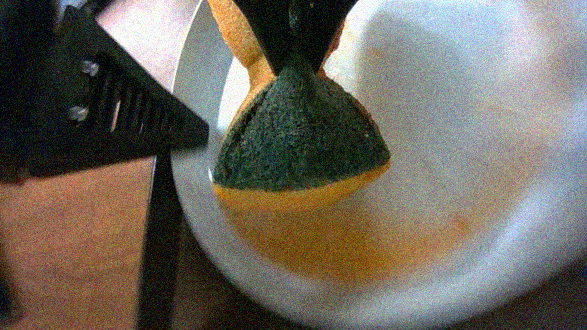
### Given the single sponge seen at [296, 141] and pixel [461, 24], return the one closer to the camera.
The single sponge seen at [296, 141] is the nearer one.

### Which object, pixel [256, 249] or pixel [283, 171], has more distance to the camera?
Pixel [256, 249] is further away.

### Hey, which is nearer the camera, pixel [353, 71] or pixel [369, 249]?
Pretty sure it's pixel [369, 249].

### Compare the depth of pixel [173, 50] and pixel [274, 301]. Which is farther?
Pixel [173, 50] is more distant.

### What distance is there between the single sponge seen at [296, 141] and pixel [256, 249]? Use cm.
They're about 7.3 cm apart.

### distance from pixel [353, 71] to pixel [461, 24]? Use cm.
Around 4.6 cm.

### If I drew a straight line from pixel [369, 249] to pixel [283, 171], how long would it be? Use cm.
Close to 5.1 cm.

